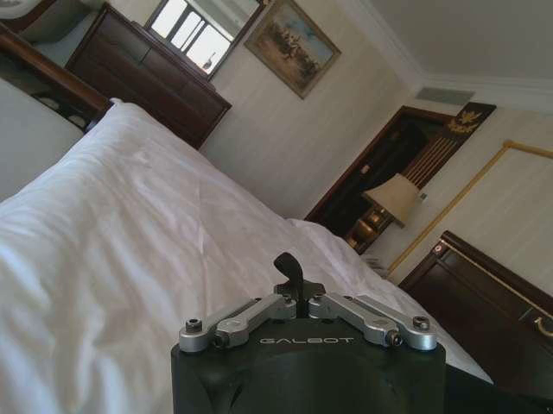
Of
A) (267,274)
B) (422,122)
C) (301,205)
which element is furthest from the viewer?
(301,205)

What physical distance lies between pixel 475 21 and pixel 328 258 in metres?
2.233

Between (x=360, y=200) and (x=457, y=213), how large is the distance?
146.1 cm

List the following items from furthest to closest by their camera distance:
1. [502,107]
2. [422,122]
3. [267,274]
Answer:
[422,122]
[502,107]
[267,274]

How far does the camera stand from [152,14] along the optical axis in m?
2.913

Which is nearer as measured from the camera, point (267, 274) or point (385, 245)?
point (267, 274)

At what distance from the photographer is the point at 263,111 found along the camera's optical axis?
3529 mm

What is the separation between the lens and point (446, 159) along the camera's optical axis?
2903 mm

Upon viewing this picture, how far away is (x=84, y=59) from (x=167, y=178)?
222.0 centimetres

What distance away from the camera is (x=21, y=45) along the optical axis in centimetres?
125.5

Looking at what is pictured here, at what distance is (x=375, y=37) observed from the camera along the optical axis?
3519 millimetres

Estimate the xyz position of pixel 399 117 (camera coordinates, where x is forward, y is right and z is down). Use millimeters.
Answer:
(3791, 1351, -1053)

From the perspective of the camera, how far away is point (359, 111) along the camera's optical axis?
3797mm

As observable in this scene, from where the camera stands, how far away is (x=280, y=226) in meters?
1.546

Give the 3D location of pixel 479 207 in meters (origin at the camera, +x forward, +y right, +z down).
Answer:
(2.414, 1.429, -0.032)

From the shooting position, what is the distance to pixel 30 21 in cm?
218.4

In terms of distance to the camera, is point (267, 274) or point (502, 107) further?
point (502, 107)

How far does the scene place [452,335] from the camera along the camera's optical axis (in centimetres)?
204.3

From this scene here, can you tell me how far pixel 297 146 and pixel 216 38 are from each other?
1343mm

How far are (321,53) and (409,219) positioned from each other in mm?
1891

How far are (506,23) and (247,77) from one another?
214.0 centimetres

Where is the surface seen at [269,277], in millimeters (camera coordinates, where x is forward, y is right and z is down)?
(886, -24, 170)

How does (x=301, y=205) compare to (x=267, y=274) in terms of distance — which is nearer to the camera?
(x=267, y=274)
